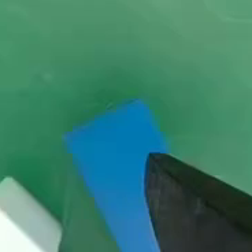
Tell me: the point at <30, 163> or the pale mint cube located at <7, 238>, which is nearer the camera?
The pale mint cube located at <7, 238> is nearer.

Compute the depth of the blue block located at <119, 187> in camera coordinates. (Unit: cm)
Its depth is about 14.9 centimeters.

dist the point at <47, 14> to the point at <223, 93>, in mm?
That's roughly 66 millimeters.

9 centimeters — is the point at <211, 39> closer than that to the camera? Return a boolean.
False

